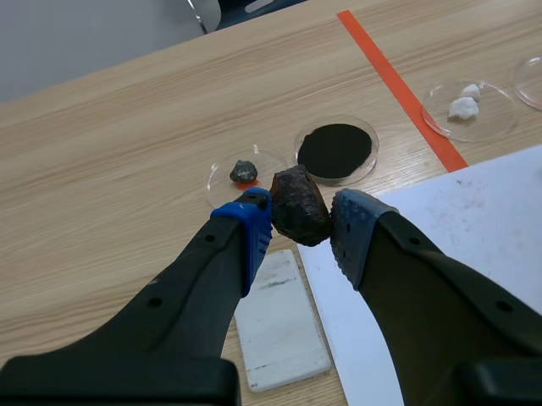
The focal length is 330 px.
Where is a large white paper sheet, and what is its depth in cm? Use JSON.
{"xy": [474, 203], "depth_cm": 29.1}
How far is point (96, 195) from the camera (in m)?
0.393
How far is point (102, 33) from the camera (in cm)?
102.9
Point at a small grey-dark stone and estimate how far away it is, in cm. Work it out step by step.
Location: (245, 172)
Endpoints: (231, 172), (257, 172)
Size in the image = 257 - 231 = 26 px
Actual size ≈ 2.7 cm
Depth = focal length × actual size / size in the image = 330 × 2.7 / 26 = 34.3 cm
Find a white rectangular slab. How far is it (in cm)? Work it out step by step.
Location: (279, 318)
Endpoints: (238, 332), (312, 308)
Size in the image = √((312 - 238)² + (332 - 308)²) = 78 px
Actual size ≈ 6.2 cm
Depth = focal length × actual size / size in the image = 330 × 6.2 / 78 = 26.2 cm
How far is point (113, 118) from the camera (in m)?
0.468
